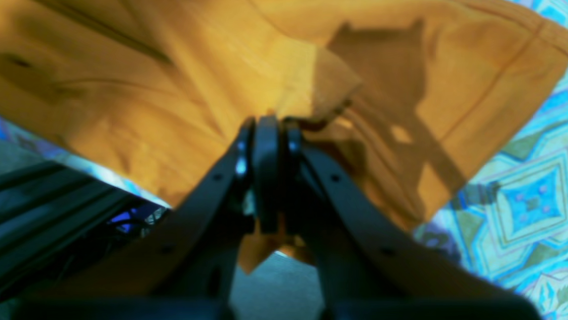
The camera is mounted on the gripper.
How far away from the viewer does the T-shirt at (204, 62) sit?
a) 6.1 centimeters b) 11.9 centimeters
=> b
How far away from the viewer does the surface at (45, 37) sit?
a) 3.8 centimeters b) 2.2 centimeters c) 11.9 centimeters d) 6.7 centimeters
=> c
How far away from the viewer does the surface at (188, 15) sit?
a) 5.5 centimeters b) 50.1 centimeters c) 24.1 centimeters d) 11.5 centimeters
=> d
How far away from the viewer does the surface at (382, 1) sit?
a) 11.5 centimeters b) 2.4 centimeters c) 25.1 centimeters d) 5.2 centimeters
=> a
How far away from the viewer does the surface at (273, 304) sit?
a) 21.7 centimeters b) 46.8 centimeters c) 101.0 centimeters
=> c
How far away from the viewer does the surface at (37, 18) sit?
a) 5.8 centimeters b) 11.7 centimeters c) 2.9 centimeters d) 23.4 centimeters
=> b
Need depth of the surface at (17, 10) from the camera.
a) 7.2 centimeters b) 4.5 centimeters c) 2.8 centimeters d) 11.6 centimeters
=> d
